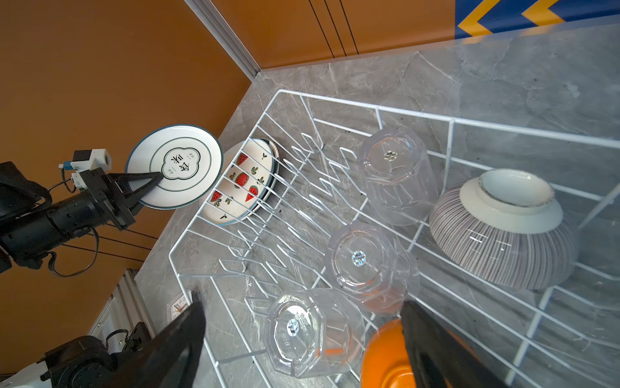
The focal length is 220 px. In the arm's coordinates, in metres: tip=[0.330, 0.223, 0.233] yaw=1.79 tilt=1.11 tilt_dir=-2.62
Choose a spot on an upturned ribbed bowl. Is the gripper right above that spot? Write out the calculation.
Upturned ribbed bowl: pixel (503, 231)
Going straight down, the gripper lands at: (386, 324)
Offset right in the picture ~ 0.113 m
Offset up in the picture ~ 0.059 m
Picture right, in the arm's axes = (cos(yaw), sin(yaw)) = (cos(1.79), sin(1.79)) = (-0.217, 0.976)
Picture up, in the arm's axes = (-sin(yaw), cos(yaw)) = (-0.976, -0.217)
Move = offset right * picture right + offset up * picture up = 0.113 * (-0.217, 0.976) + 0.059 * (-0.976, -0.217) = (-0.082, 0.097) m
New position = tip + move = (0.330, 0.223) + (-0.082, 0.097) = (0.248, 0.320) m
Length of the move = sqrt((-0.082)**2 + 0.097**2) = 0.127 m
Lined up (within 0.02 m)? 0.127 >= 0.02, so no
